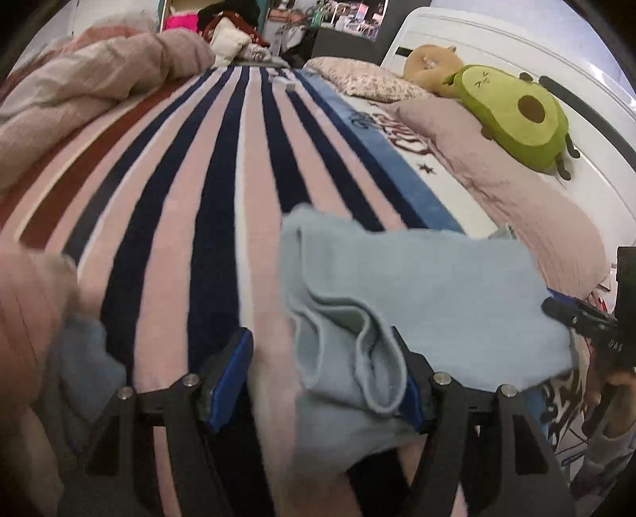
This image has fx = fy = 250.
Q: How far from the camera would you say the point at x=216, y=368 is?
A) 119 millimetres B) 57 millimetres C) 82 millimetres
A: C
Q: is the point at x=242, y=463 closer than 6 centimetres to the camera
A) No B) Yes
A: A
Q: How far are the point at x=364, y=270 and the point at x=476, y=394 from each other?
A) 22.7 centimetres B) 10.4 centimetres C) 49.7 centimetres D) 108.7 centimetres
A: B
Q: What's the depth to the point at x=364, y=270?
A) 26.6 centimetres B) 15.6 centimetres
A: B
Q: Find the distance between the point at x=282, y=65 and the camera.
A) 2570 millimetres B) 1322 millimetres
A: B
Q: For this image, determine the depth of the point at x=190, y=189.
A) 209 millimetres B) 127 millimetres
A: A
